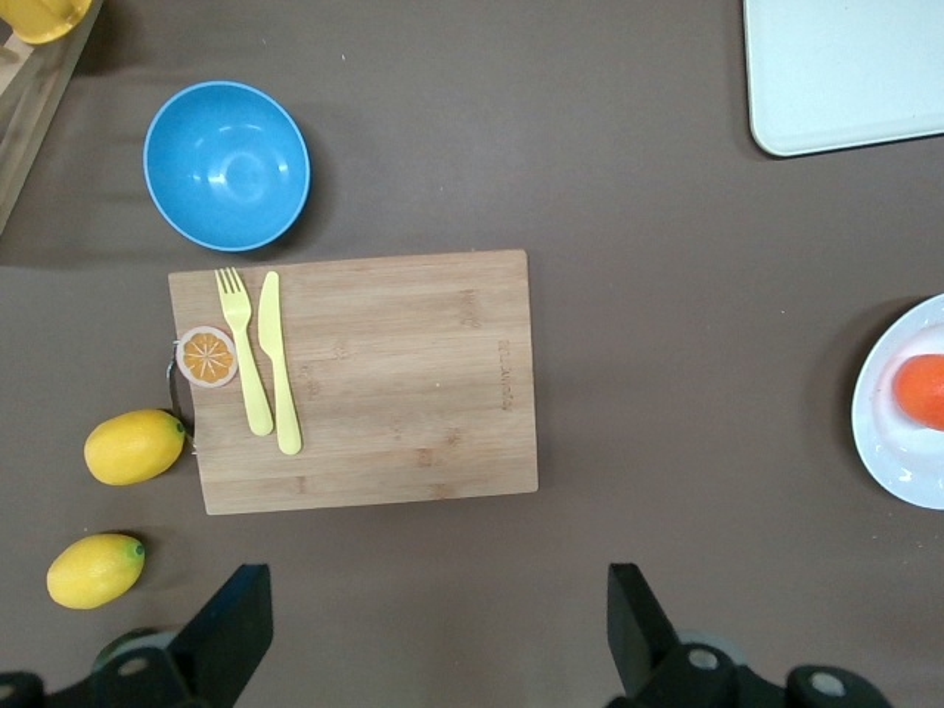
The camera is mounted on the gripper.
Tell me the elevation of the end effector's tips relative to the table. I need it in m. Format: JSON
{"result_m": 0.40}

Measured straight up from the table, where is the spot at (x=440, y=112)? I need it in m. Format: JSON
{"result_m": 0.00}

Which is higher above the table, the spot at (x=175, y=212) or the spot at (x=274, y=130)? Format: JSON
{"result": "spot at (x=175, y=212)"}

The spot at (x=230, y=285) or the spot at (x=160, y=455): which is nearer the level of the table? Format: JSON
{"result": "spot at (x=230, y=285)"}

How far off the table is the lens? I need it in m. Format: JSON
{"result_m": 0.55}

